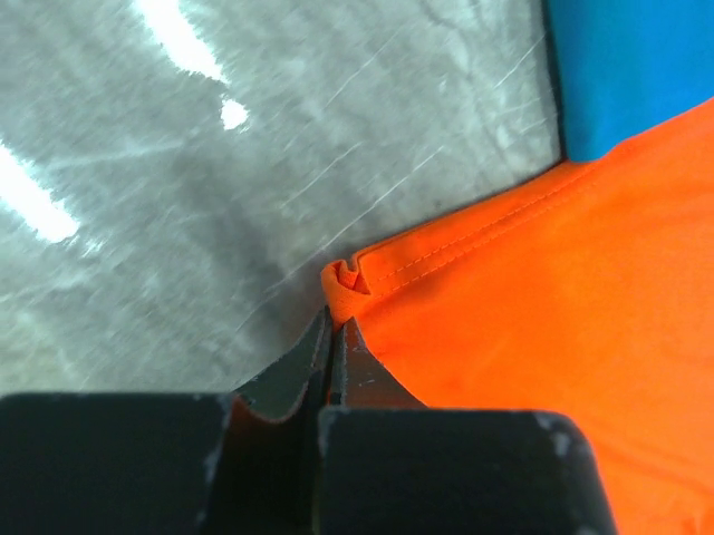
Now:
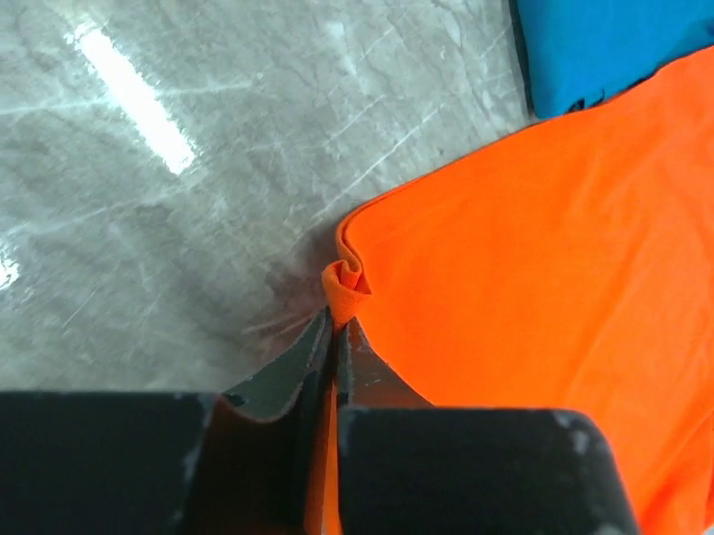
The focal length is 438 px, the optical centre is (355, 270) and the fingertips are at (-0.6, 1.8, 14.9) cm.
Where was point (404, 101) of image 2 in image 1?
[388, 148]
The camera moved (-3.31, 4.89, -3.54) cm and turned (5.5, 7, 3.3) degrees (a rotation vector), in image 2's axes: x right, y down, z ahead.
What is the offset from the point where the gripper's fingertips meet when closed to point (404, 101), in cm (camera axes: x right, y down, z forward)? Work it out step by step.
Same point in image 1: (388, 148)
Lens distortion: small
Without the rotation = (388, 148) rotated by (-5.5, -7, -3.3) degrees = (329, 192)
Parallax in y = 192 − 101 = 91 px
Pixels from centre = 192 − 270 = -78 px
Depth = (focal length × move down − pixels from centre × move ahead) ÷ parallax = (438 × 4.89 − (-78) × (-3.54)) ÷ 91 = (2141.82 − 276.12) ÷ 91 = 1865.7 ÷ 91 = 20.5 cm
Right of the camera = (x − centre x) × depth ÷ focal length = (404 − 355) × 20.5 ÷ 438 = 2.3 cm
Down from the camera = (y − centre y) × depth ÷ focal length = (101 − 270) × 20.5 ÷ 438 = -7.9 cm
From the fingertips = (right, down, depth) − fingertips = (2.3, -7.9, 20.5) − (-0.6, 1.8, 14.9) = (2.9, -9.7, 5.6) cm
If I closed now, would that point be between the fingertips? no
